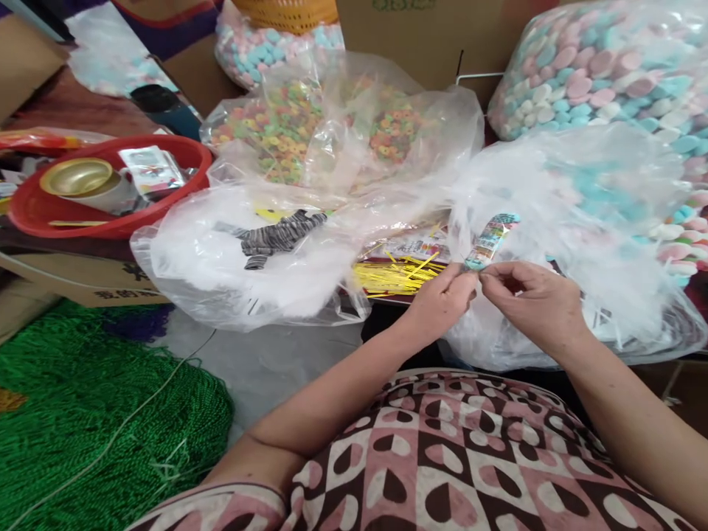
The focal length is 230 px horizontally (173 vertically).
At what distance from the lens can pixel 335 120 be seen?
40.5 centimetres

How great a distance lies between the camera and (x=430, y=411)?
22.7 centimetres

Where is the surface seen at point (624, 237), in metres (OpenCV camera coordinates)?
(0.317, -0.044, 0.221)

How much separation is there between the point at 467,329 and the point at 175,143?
635mm

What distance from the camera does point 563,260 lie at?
0.817 ft

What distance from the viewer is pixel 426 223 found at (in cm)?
39.3

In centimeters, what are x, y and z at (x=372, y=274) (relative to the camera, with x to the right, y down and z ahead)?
(3.0, 1.7, 34.8)

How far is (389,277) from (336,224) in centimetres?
12.7

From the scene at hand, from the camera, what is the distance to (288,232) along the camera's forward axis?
0.326 m

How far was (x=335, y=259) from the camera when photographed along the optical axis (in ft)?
1.013

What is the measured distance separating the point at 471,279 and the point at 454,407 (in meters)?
0.173

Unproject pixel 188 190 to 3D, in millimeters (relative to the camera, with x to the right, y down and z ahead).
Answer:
(-236, -146, 382)

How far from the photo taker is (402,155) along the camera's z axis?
0.443 meters

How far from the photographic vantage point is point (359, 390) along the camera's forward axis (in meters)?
0.229

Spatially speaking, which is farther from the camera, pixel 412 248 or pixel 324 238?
pixel 412 248

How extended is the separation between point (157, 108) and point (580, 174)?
72.4 centimetres

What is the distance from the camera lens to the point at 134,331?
44.59 inches

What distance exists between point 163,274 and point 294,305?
16.9cm

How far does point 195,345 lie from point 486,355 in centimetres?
116.6
